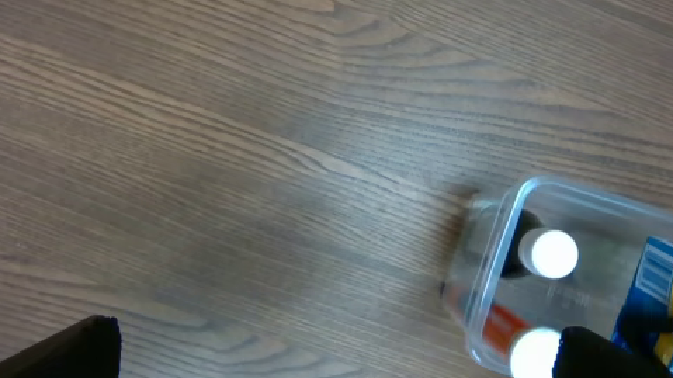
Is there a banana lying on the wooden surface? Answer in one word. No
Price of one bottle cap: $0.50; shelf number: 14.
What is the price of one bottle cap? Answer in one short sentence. One bottle cap costs $0.50.
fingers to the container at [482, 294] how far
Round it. 22 cm
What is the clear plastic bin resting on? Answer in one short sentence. The clear plastic bin is resting on a wood-grain surface.
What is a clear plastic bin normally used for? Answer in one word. Storage
